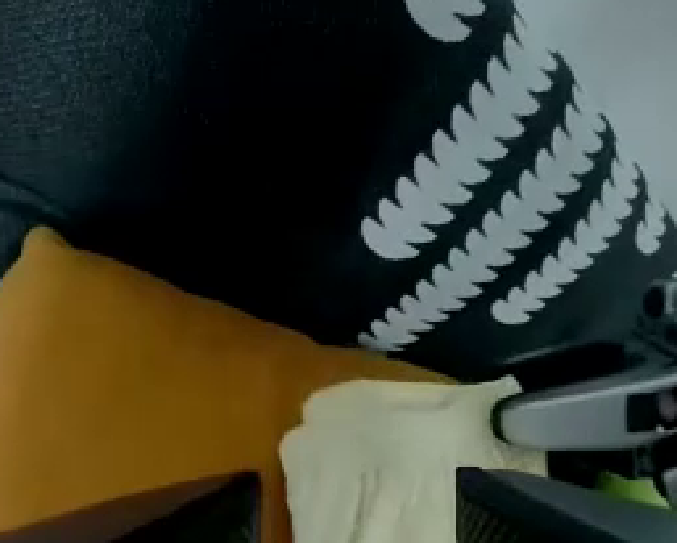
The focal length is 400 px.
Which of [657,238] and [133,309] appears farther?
[657,238]

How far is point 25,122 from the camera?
197 millimetres

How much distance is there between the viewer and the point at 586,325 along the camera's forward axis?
334 millimetres

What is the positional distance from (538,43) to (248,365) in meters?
0.261

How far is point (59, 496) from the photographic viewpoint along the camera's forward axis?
118 millimetres

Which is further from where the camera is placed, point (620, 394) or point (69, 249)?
point (69, 249)

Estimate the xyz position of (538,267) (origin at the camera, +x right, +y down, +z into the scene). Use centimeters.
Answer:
(15.5, -0.3, 28.8)

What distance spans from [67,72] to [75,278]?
0.370 feet

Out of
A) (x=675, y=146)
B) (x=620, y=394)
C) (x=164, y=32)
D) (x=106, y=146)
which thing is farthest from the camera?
(x=675, y=146)

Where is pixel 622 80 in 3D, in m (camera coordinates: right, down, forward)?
(0.218, -0.149, 0.250)

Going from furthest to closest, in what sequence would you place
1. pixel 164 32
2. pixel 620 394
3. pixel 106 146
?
pixel 106 146
pixel 164 32
pixel 620 394

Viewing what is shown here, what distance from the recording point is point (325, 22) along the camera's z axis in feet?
0.613

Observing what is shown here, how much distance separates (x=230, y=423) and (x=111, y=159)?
6.61 inches

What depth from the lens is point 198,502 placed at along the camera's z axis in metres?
0.075

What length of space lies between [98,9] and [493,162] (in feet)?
0.794

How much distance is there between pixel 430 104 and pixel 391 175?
4.9 centimetres

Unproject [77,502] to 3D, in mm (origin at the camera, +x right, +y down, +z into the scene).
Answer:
(-96, 84, 120)

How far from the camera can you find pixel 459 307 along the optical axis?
0.308 meters

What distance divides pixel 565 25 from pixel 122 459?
35.8 centimetres

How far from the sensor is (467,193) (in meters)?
0.249

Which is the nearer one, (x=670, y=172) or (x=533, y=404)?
(x=533, y=404)

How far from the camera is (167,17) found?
177 mm

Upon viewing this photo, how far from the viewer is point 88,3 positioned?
0.165 meters
